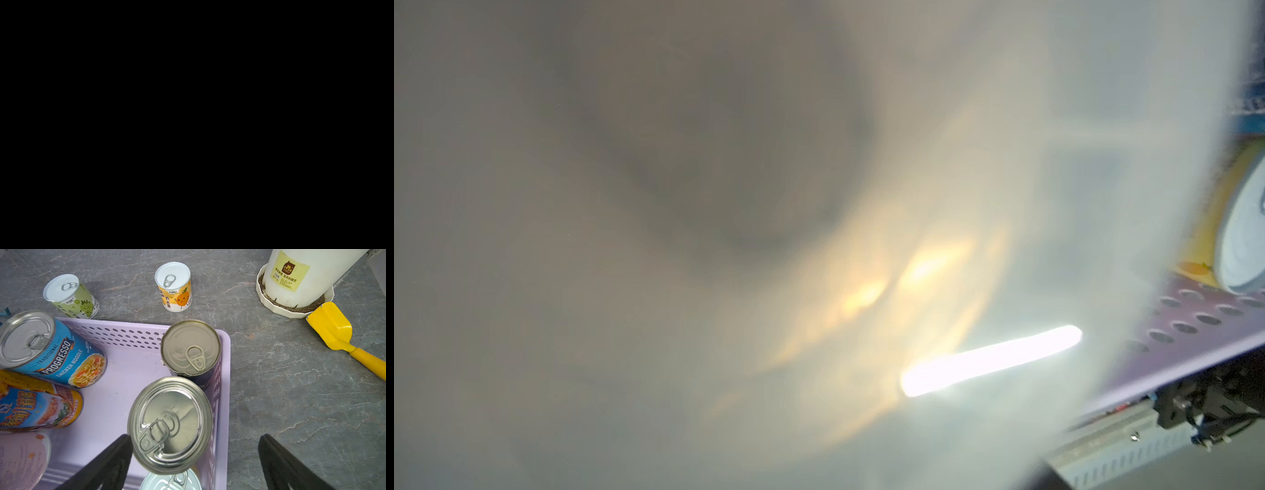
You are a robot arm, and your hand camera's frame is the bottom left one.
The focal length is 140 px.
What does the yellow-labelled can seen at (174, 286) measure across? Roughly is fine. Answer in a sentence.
To fit around the yellow-labelled can seen at (174, 286), the fingers should spread 65 millimetres.
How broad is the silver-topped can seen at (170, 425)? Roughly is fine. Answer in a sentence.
The span of the silver-topped can seen at (170, 425) from edge to edge is 86 millimetres.
